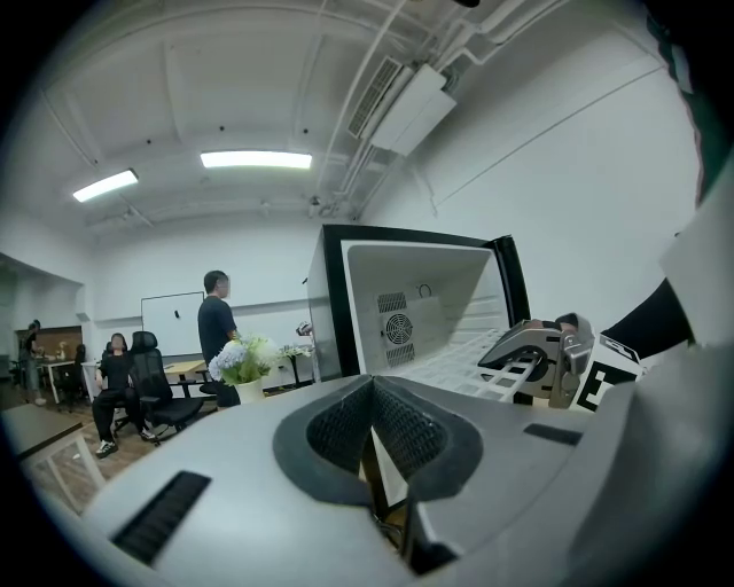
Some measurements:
the camera and the point at <282, 201> less than 1 metre apart? Yes or no? No
In this picture, how far from the camera is the point at <423, 438>? Reply in plain English. Approximately 0.062 metres.
Is the distance from the camera to the point at <210, 282> smaller than the distance from the camera to the point at <526, 313>? Yes or no? No
In this photo, does the point at <231, 195> lie less than 4 metres from the point the shot was taken from? Yes or no? Yes
How far are the point at <231, 195> and the point at <362, 289> from each other? Reply in plain English. The distance is about 3.064 metres.
